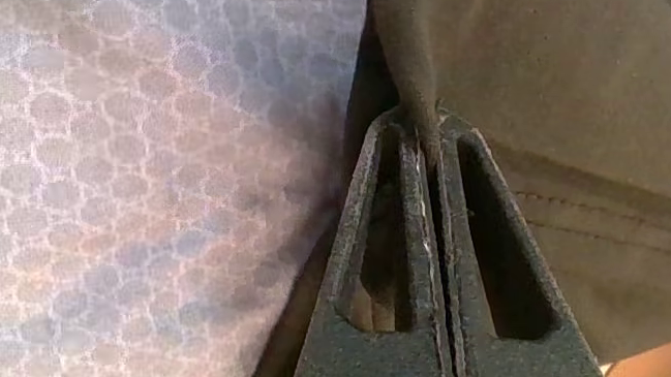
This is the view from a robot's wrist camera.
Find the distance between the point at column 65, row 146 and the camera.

127 mm

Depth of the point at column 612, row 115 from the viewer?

156 mm

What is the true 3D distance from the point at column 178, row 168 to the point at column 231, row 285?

34 mm

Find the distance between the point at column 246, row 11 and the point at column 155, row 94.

24 mm

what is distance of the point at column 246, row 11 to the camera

133 mm

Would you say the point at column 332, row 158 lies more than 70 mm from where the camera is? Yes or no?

Yes

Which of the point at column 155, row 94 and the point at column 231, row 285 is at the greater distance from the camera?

The point at column 231, row 285

